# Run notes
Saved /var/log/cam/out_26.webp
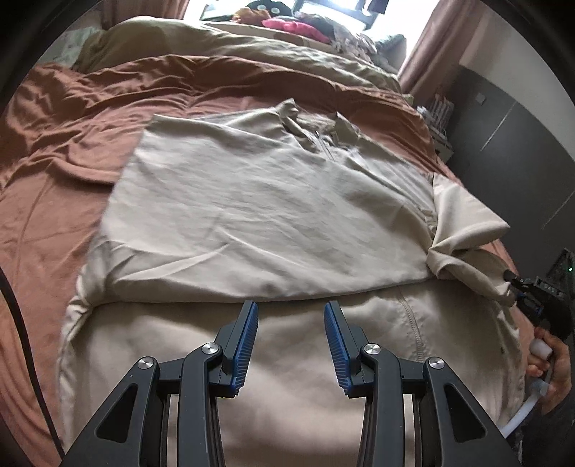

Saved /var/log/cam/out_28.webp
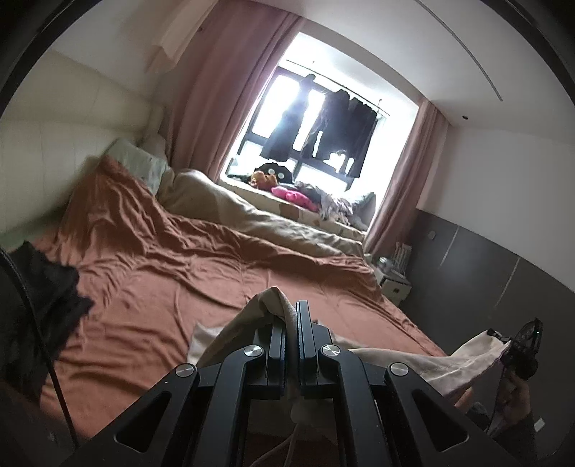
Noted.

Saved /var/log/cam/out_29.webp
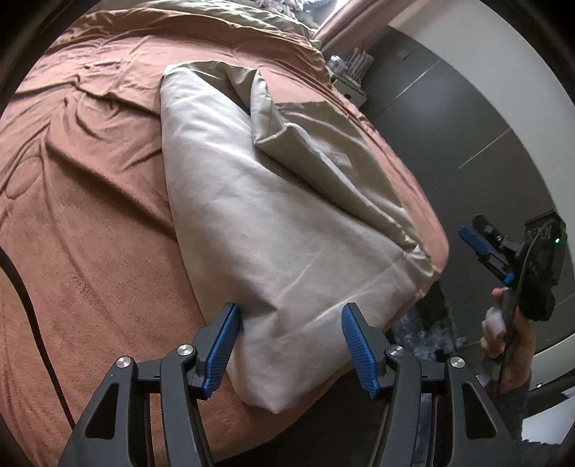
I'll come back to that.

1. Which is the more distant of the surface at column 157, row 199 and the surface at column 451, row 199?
the surface at column 451, row 199
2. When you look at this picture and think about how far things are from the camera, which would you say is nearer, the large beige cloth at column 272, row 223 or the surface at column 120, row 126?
the large beige cloth at column 272, row 223
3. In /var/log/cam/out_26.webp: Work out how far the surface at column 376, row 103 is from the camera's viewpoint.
54.6 cm
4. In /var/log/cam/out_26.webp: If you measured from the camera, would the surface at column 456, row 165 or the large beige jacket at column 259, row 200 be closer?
the large beige jacket at column 259, row 200
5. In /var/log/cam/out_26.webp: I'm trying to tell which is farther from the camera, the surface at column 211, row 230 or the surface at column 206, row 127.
the surface at column 206, row 127
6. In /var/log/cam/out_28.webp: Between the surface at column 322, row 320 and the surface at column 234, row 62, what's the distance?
173.6 cm
